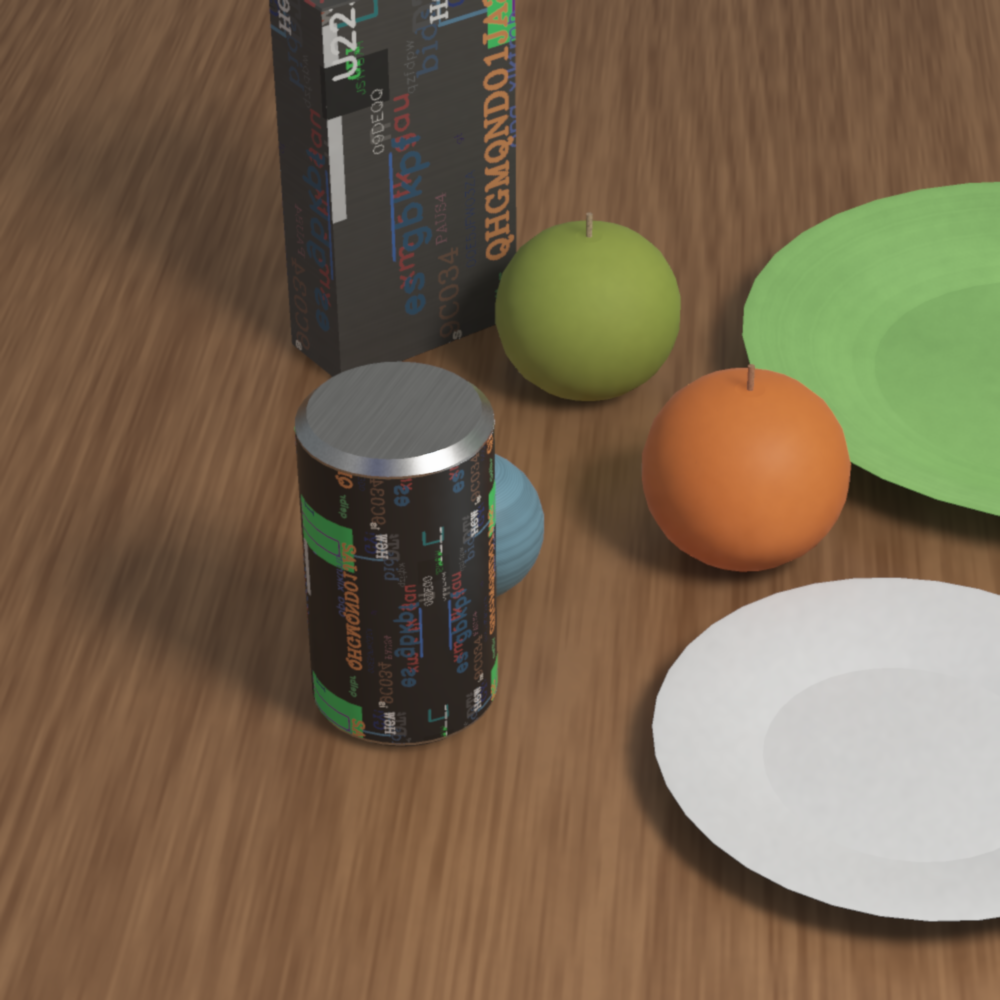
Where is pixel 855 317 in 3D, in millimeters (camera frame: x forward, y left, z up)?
(1093, -154, 79)

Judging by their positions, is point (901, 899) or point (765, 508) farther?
point (765, 508)

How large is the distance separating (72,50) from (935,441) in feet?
1.803

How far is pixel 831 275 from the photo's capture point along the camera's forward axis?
43.63 inches

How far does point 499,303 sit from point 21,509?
8.29 inches

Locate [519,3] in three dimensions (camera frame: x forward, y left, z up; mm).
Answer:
(1374, -11, 270)

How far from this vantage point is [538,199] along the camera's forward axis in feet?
3.928

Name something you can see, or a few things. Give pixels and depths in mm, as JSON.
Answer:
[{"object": "can", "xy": [399, 551], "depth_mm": 827}]

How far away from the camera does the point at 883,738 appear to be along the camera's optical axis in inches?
34.51

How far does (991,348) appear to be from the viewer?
1.080 m

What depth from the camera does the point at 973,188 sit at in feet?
3.791

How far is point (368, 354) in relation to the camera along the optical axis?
106.8 cm

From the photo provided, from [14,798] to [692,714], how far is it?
23.4 cm

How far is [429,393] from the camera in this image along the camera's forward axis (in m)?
0.841

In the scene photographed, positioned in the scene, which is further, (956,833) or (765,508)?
(765,508)

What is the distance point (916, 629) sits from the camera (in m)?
0.915

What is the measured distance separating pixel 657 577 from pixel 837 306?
0.648ft

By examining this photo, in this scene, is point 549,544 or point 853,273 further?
point 853,273
